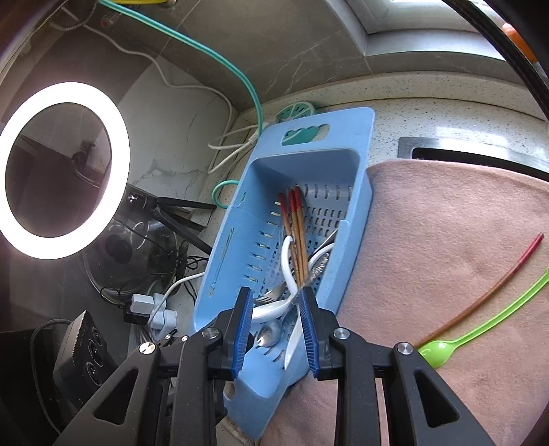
From where this photo was taken, how far away is pixel (x=135, y=314)? Answer in a sentence.
Answer: The camera is separated from pixel (x=135, y=314) by 0.401 m.
From where this photo was taken, how far away is pixel (x=299, y=355)? Answer in a sentence.
Answer: The camera is separated from pixel (x=299, y=355) by 0.156 m.
From where this photo was taken, how far away is pixel (x=312, y=191)? Answer in a sentence.
Answer: The camera is separated from pixel (x=312, y=191) by 0.296 m.
From where this photo was taken, how far away is the pink cloth at (x=446, y=213)? Answer in a sentence.
Answer: The camera is separated from the pink cloth at (x=446, y=213) by 0.150 m.
From where this photo was taken, how far away is the blue slotted basket at (x=357, y=124)? Answer in a sentence.
Answer: The camera is separated from the blue slotted basket at (x=357, y=124) by 0.188 m.
From where this photo was taken, how far away is the green plastic spoon at (x=437, y=350)? Answer in a sentence.
Answer: The camera is separated from the green plastic spoon at (x=437, y=350) by 0.118 m.
